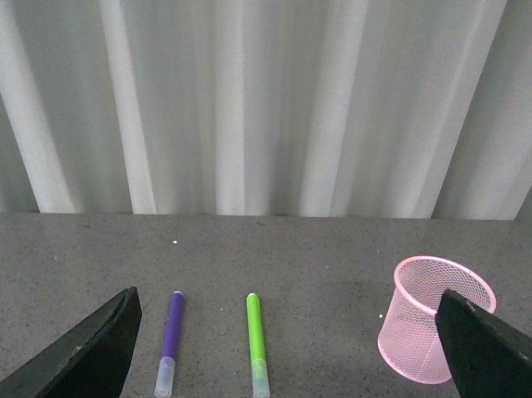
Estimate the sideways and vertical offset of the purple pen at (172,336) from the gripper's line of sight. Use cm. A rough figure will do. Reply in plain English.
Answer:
About 10 centimeters to the left and 24 centimeters down.
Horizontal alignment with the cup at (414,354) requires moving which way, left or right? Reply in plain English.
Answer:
Going by the photo, right.
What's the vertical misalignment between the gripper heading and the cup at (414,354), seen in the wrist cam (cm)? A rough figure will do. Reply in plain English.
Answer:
Approximately 22 centimeters down.
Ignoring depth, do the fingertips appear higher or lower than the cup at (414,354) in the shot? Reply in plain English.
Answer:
The fingertips are higher in the shot.
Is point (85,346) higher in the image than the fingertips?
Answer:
No.
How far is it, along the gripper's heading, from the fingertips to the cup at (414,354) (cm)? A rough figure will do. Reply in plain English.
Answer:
17 centimeters or so.
